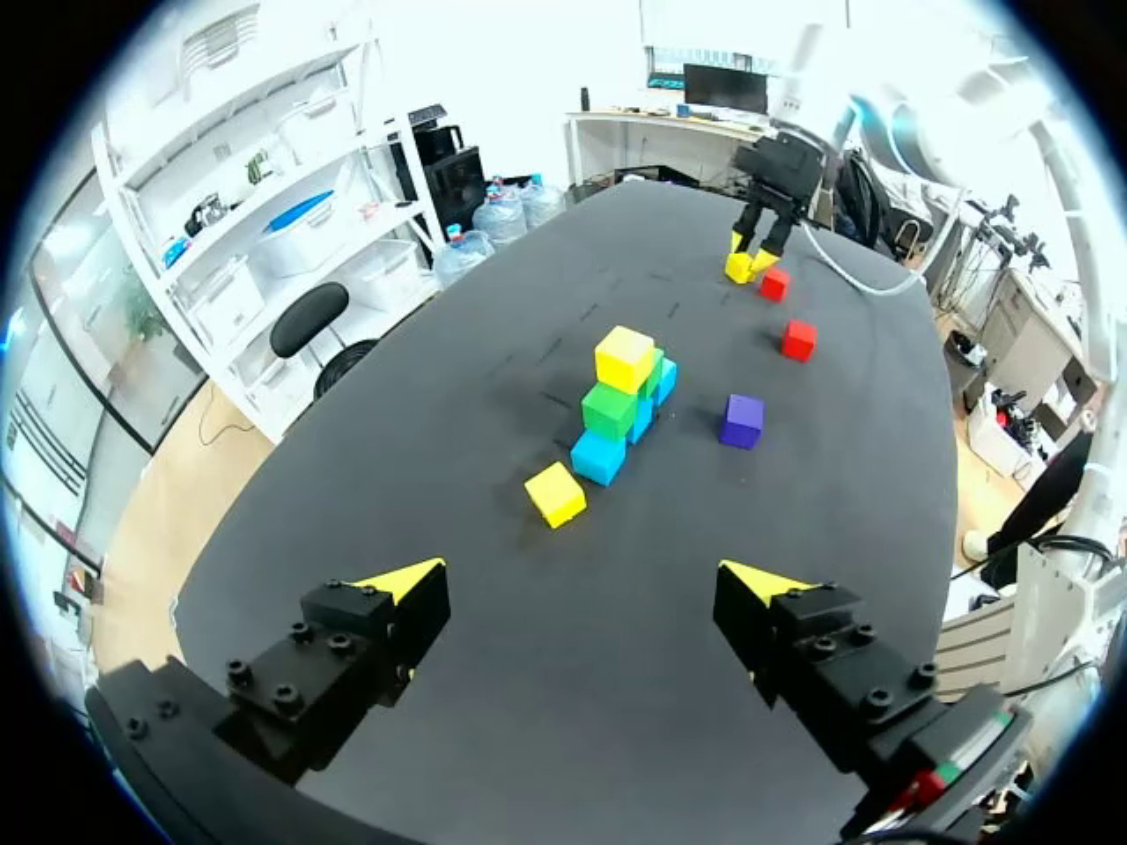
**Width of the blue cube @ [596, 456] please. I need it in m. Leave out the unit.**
0.036

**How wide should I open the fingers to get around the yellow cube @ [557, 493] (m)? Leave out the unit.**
0.031

